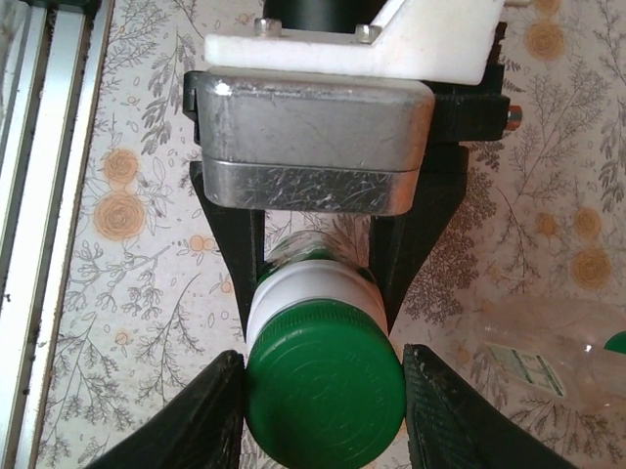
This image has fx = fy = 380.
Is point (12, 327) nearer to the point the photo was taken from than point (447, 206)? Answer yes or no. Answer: no
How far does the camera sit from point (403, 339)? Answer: 31.5 centimeters
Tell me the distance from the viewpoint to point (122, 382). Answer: 29.1 centimeters
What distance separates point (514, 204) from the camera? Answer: 33.5 centimeters
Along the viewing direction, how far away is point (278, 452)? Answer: 8.9 centimeters
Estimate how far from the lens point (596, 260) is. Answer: 33.7 centimeters
